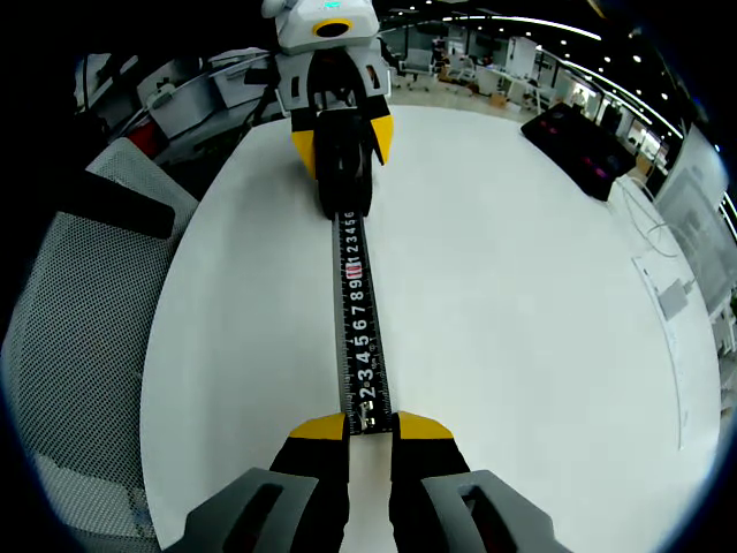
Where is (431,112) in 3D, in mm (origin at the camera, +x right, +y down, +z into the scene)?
(121, -365, 385)

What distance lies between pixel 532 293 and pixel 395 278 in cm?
10.8

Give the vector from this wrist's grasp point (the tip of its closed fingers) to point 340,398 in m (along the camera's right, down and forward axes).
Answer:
(-0.022, -0.001, 0.005)

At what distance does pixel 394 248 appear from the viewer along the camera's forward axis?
0.605 ft

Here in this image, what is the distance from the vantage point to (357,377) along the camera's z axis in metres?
0.128

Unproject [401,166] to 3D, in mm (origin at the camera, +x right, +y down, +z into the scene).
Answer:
(34, -145, 253)

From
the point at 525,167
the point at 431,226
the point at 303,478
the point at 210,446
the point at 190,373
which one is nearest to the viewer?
the point at 303,478

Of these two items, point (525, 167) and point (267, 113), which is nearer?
point (525, 167)

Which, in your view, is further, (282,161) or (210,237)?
(282,161)

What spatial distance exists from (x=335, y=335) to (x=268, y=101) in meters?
1.250

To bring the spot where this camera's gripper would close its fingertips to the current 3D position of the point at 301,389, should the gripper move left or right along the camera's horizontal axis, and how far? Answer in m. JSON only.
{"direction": "left", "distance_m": 0.046}

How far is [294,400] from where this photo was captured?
13.1 cm

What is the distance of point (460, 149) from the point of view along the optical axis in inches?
11.15

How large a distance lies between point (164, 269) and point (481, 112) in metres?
3.389

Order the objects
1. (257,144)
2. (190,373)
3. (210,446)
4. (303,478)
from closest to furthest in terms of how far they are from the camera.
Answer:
(303,478) < (210,446) < (190,373) < (257,144)

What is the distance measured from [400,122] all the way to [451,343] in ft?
1.248

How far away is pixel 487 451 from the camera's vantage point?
10.9 cm

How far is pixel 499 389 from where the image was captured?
12.7 centimetres

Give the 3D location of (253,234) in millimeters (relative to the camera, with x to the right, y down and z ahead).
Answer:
(-109, -54, 204)

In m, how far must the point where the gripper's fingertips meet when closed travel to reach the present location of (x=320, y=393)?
0.035

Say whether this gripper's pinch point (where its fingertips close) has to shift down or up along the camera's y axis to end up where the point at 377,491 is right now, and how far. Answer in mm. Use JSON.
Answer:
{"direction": "down", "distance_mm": 48}

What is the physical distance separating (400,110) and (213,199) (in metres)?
0.386

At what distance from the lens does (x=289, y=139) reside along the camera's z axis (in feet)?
1.069

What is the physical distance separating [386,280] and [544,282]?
0.130 m

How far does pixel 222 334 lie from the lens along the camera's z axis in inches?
6.03

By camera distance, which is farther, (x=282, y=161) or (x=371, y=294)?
(x=282, y=161)

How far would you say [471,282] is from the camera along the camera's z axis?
6.48 inches
